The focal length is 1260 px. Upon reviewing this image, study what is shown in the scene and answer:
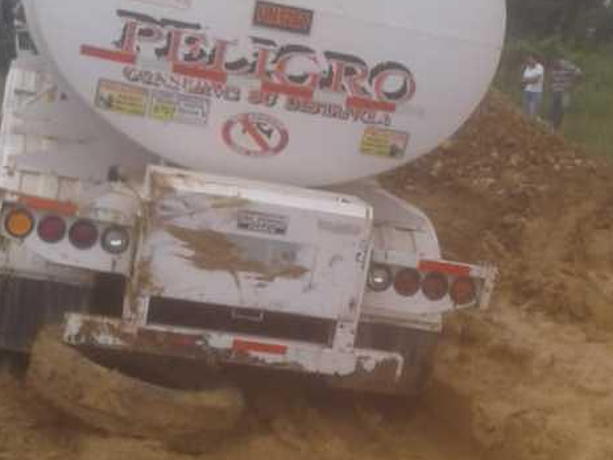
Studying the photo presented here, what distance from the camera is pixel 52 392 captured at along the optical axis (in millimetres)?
5476

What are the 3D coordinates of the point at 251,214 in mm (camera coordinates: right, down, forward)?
(-235, -67, 5329)

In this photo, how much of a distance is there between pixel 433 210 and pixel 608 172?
1.70 meters

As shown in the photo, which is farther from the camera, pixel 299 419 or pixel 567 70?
pixel 567 70

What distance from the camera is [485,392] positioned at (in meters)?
6.36

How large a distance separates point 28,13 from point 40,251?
1078mm

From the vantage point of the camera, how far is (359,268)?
5487 mm

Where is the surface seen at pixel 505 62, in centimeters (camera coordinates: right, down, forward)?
(337, -283, 2124)

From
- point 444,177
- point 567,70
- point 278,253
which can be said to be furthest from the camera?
point 567,70

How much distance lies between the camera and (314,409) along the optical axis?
633 centimetres

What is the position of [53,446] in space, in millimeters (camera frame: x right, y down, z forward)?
(-1094, 935, 5433)

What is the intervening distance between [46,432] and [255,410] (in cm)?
107

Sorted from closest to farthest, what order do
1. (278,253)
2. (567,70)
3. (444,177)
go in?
(278,253)
(444,177)
(567,70)

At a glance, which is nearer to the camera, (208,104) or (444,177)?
(208,104)

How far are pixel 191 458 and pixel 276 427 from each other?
633 mm

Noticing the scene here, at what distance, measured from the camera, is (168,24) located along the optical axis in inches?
213

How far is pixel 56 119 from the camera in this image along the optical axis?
5844 mm

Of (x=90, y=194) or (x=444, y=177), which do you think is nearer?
(x=90, y=194)

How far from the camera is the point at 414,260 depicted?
5748 millimetres

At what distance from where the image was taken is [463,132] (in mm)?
12690

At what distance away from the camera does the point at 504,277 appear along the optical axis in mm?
8417

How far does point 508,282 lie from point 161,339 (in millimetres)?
3449

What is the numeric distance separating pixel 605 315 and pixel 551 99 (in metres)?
9.93
